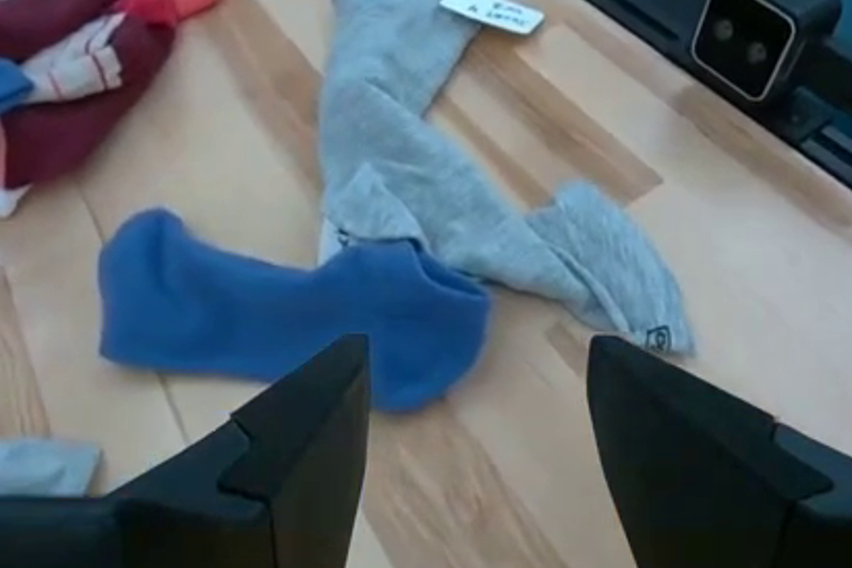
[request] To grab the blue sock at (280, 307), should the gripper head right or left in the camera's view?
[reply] left
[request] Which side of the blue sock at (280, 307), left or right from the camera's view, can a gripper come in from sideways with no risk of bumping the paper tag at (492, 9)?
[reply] left
